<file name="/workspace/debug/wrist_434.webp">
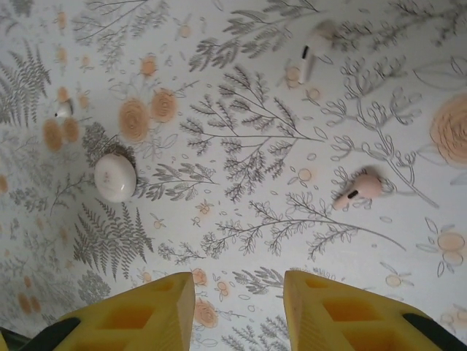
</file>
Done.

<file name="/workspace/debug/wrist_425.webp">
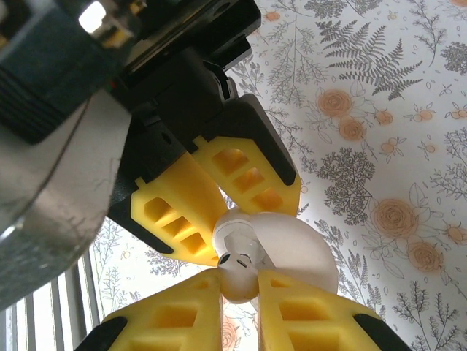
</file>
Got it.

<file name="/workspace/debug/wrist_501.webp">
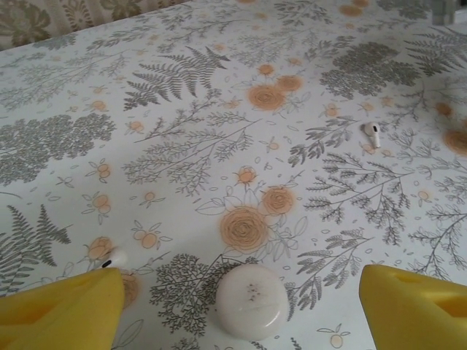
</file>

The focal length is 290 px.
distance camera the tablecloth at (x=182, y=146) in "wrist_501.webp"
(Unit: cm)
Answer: 29 centimeters.
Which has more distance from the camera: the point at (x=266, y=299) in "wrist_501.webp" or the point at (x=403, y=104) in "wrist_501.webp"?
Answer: The point at (x=403, y=104) in "wrist_501.webp".
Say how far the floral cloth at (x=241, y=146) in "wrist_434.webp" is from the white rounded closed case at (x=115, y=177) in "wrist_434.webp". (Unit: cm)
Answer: 13 centimeters.
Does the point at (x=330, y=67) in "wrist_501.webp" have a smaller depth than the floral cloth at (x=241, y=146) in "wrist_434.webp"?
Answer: No.
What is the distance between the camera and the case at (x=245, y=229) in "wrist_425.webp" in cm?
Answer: 11 centimeters.
